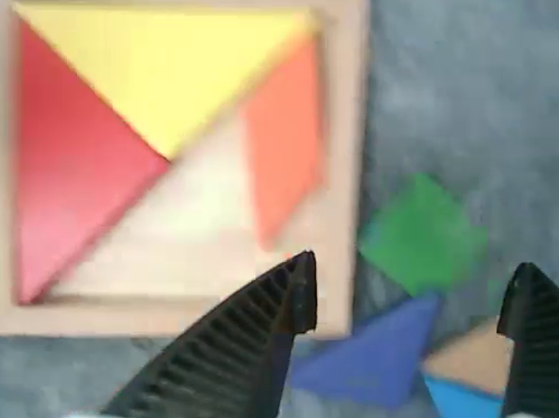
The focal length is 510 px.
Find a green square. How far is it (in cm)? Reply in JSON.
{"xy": [423, 234], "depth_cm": 17.8}
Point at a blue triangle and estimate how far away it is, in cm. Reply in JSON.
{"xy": [373, 351], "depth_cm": 18.1}
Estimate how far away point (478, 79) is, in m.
0.181
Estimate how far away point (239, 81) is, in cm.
17.1
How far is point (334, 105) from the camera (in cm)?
17.0
